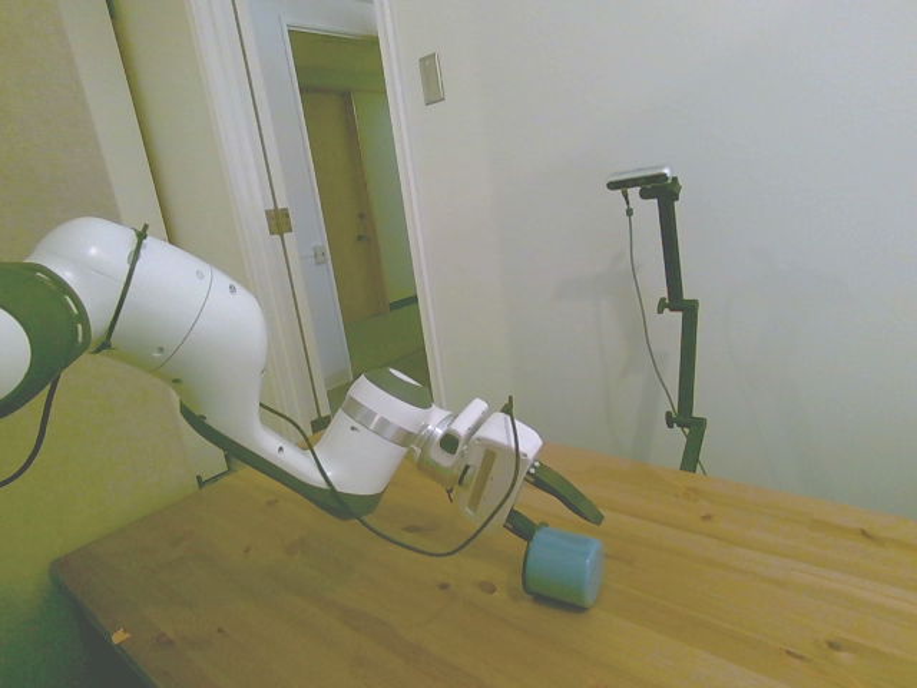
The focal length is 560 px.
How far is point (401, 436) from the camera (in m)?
0.638
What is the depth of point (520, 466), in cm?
64.5
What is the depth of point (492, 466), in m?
0.675
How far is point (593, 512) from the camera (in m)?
0.643
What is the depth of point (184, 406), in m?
0.527
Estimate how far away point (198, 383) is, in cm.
49.5
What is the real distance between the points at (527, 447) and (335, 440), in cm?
21.5
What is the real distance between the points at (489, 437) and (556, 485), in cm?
9.7
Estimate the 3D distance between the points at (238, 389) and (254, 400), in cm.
2.6
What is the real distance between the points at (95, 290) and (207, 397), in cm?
13.0
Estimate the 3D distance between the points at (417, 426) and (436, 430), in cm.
5.4
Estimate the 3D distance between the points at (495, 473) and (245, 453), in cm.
28.6
